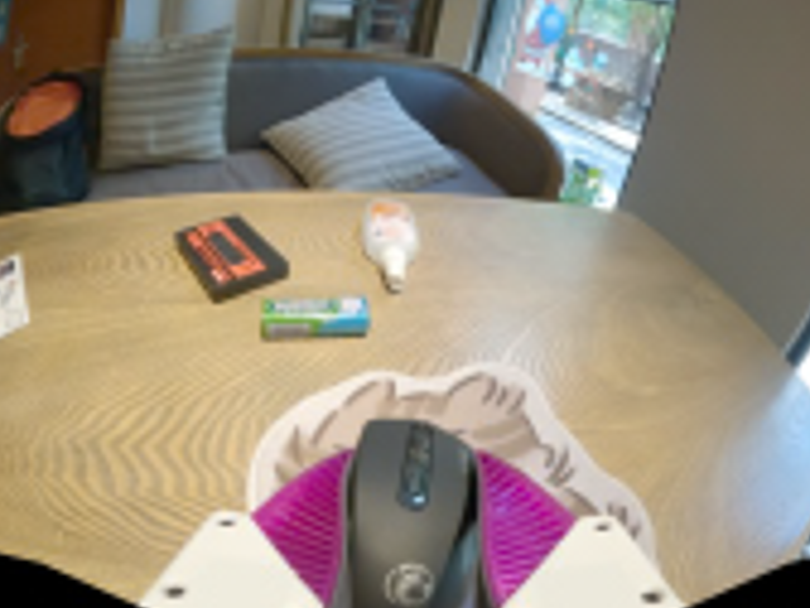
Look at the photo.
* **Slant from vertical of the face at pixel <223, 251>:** 89°
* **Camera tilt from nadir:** 53°
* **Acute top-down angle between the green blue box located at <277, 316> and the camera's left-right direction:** 12°
